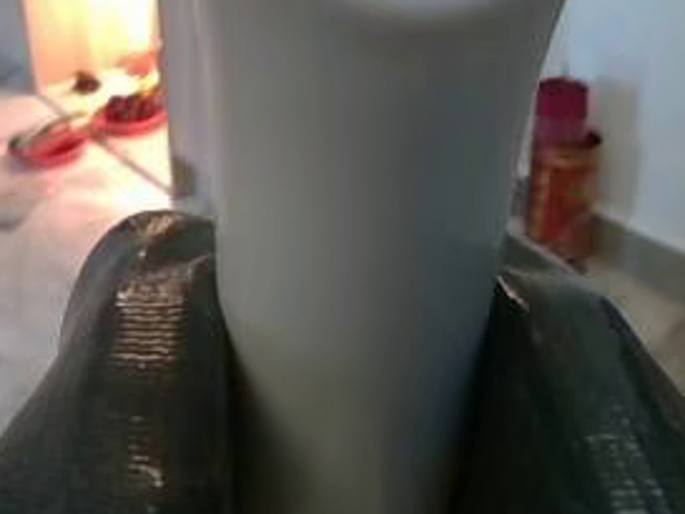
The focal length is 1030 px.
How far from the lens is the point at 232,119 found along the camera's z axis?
64mm

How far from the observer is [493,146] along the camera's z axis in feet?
0.214

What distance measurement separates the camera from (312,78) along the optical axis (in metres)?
0.060

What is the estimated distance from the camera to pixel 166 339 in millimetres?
69

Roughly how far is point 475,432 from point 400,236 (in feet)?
0.069

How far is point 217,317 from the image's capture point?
0.074 metres

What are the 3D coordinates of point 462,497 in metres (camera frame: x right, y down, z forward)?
(0.009, 0.019, 0.083)

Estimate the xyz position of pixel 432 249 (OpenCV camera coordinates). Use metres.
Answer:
(0.006, -0.001, 0.067)

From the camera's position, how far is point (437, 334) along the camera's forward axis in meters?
0.072

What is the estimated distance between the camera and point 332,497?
7.9 centimetres

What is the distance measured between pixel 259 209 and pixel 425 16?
0.017 meters

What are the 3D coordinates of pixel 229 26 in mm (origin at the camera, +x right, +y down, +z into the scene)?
(-7, -14, 61)

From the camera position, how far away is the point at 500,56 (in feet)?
0.201

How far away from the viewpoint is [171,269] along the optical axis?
0.076 meters
